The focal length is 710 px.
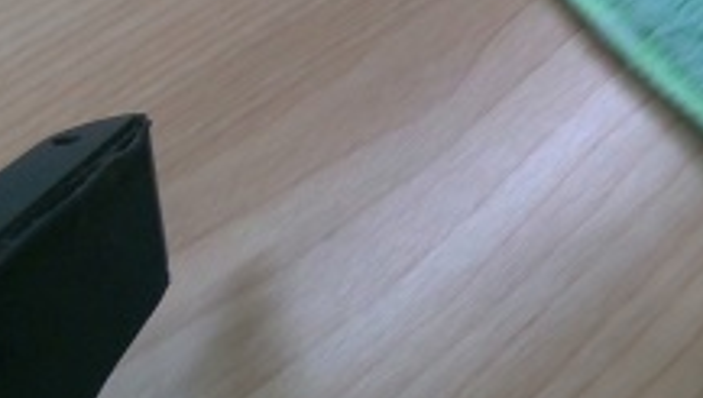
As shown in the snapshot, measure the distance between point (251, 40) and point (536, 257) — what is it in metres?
0.069

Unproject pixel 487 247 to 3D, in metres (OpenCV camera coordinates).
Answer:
(0.023, 0.008, 0.119)

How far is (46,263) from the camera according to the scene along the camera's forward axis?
7.2cm

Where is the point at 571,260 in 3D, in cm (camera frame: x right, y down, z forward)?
(3.7, 1.0, 11.6)

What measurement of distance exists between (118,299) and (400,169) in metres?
0.057

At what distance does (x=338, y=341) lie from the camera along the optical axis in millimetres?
116

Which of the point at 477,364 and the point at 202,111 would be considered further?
the point at 202,111

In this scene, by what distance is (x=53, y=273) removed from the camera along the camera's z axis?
0.073 m

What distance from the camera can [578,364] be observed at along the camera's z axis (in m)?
0.110

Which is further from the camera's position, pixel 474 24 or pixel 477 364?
pixel 474 24

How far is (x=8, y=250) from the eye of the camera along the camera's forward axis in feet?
0.219

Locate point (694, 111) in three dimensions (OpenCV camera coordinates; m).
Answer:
(0.063, -0.016, 0.123)

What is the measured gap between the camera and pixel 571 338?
4.39 inches

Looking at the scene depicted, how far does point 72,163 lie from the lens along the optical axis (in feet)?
0.259

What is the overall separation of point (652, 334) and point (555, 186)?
30 mm

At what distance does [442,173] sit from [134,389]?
0.061 meters

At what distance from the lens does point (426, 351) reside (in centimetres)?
11.4

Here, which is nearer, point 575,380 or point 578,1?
point 575,380

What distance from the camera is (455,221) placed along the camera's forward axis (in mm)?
121

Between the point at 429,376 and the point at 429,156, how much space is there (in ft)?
0.126

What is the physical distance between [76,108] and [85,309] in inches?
2.80
